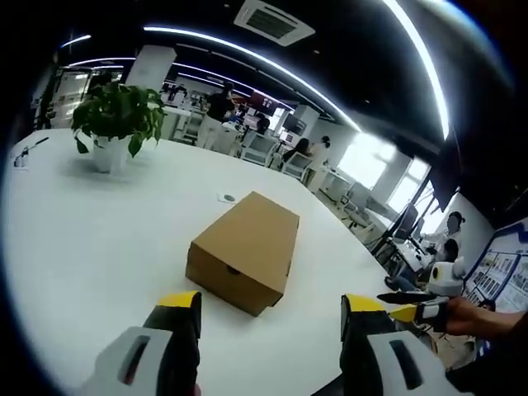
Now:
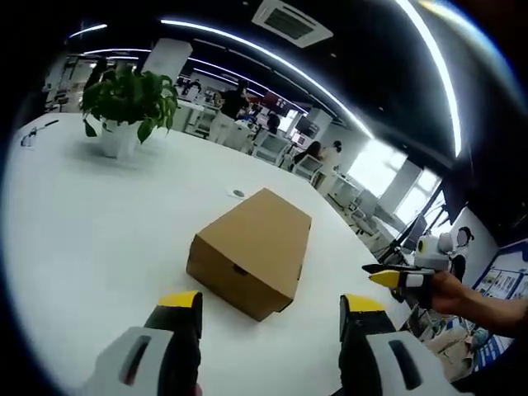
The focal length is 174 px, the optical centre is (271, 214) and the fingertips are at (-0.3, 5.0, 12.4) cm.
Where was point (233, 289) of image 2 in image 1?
[229, 288]
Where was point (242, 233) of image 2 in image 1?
[233, 237]
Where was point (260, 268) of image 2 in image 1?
[252, 268]
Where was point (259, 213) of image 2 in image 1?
[249, 216]
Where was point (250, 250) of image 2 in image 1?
[241, 252]
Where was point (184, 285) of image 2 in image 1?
[183, 286]
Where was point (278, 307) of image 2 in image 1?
[271, 302]
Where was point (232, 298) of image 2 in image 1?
[228, 296]
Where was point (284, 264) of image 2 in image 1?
[274, 262]
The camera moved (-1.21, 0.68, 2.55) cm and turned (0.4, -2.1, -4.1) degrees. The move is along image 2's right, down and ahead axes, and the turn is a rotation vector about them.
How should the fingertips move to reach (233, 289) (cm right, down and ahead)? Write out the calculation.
Same point in image 1: (229, 288)
Lens distortion: small
Corrected for the turn = (229, 288) rotated by (-0.4, 2.1, 4.1) degrees = (230, 286)
Disparity in x = 230 - 233 = -3 px, too small to triangulate
Estimated depth ≈ 23.1 cm
Right of the camera ≈ -5.5 cm
Down from the camera ≈ 10.8 cm
Offset = (right, down, depth) - fingertips = (-5.5, 10.8, 23.1) - (-0.3, 5.0, 12.4) = (-5.2, 5.8, 10.7) cm
Between the fingers? no
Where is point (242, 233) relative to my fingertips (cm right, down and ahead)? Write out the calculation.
Same point in image 1: (233, 237)
Lens distortion: small
Corrected for the turn = (233, 237) rotated by (-0.4, 2.1, 4.1) degrees = (238, 236)
Disparity in x = 238 - 242 = -4 px, too small to triangulate
Estimated depth ≈ 26.7 cm
Right of the camera ≈ -4.6 cm
Down from the camera ≈ 3.0 cm
Offset = (right, down, depth) - fingertips = (-4.6, 3.0, 26.7) - (-0.3, 5.0, 12.4) = (-4.3, -2.0, 14.3) cm
Between the fingers? no
